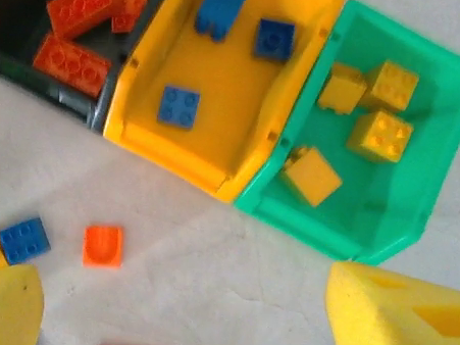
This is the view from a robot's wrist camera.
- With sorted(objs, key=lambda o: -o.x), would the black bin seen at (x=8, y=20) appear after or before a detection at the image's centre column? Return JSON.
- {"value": "after"}
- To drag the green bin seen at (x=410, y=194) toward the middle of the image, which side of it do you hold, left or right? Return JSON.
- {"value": "left"}
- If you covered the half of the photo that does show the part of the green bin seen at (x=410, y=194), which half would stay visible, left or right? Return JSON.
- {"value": "left"}
